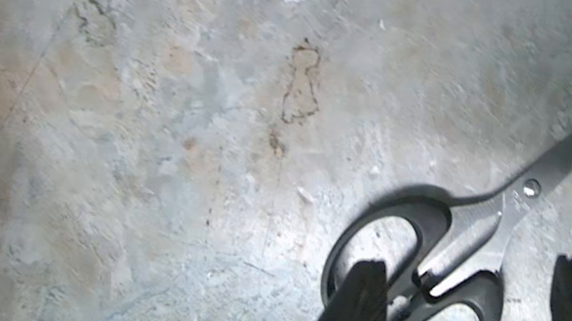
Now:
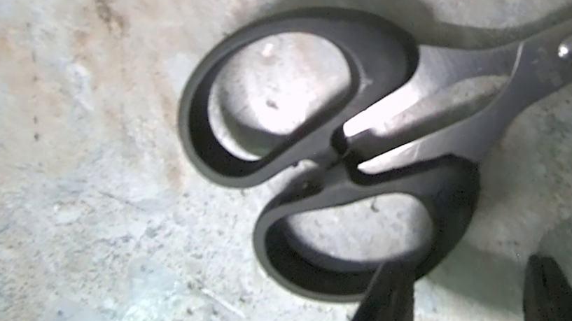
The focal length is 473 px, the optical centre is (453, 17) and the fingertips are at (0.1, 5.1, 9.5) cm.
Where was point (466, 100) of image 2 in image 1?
[481, 233]
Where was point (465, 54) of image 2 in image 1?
[476, 207]
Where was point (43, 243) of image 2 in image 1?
[192, 301]
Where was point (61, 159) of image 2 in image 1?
[221, 238]
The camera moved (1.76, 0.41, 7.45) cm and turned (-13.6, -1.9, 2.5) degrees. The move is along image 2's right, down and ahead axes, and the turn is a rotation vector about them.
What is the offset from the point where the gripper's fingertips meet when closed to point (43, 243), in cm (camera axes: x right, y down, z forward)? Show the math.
Match in image 1: (192, 301)
Lens distortion: small
Corrected for the turn = (192, 301) rotated by (13.6, 1.9, -2.5) degrees = (246, 171)
Shift in x = 246 - 43 = 203 px
Pixels from centre = 246 - 453 = -207 px
Depth = (focal length × move right - pixels from centre × move ahead) / shift = (473 × 1.76 - (-207) × 7.45) / 203 = (832.48 - (-1542.15)) / 203 = 2374.63 / 203 = 11.7 cm
Right of the camera ≈ -10.2 cm
Down from the camera ≈ 5.2 cm
From the fingertips = (right, down, depth) - fingertips = (-10.2, 5.2, 11.7) - (0.1, 5.1, 9.5) = (-10.3, 0.1, 2.2) cm
Would closing now pinch that exact spot? no
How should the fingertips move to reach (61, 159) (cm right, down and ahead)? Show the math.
Match in image 1: (221, 238)
Lens distortion: small
Corrected for the turn = (221, 238) rotated by (13.6, 1.9, -2.5) degrees = (264, 119)
Shift in x = 264 - 61 = 203 px
Pixels from centre = 264 - 453 = -189 px
Depth = (focal length × move right - pixels from centre × move ahead) / shift = (473 × 1.76 - (-189) × 7.45) / 203 = (832.48 - (-1408.05)) / 203 = 2240.53 / 203 = 11.0 cm
Right of the camera ≈ -9.2 cm
Down from the camera ≈ 3.1 cm
From the fingertips = (right, down, depth) - fingertips = (-9.2, 3.1, 11.0) - (0.1, 5.1, 9.5) = (-9.3, -2.0, 1.5) cm
Would closing now pinch that exact spot? no
